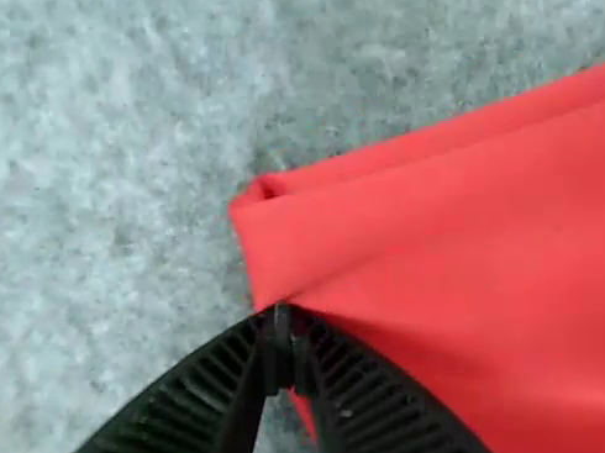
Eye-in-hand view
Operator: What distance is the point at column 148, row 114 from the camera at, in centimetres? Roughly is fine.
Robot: Around 13 centimetres.
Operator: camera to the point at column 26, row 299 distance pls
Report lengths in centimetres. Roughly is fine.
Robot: 14 centimetres.
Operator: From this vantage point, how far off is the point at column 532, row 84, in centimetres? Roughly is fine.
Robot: Estimated at 13 centimetres.
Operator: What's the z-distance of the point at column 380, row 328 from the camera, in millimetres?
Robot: Its depth is about 133 millimetres.
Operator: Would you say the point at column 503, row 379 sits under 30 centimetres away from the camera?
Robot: yes
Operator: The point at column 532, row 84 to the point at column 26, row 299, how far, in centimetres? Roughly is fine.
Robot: Looks like 13 centimetres.
